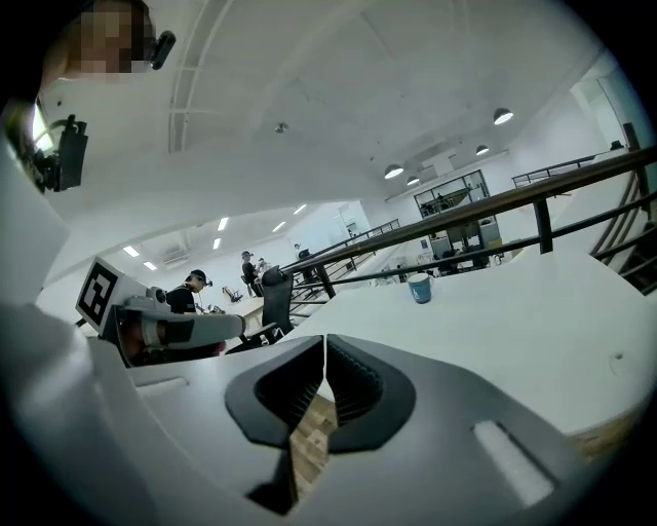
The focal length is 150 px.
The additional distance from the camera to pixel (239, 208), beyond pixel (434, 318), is 193 centimetres.
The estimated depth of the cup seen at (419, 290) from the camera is 47 centimetres.
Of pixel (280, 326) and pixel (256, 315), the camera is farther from pixel (256, 315).
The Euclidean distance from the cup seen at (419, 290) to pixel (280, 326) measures 121 centimetres.
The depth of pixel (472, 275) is 48 centimetres.
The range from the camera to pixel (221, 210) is 211 centimetres.
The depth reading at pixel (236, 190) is 223 centimetres.
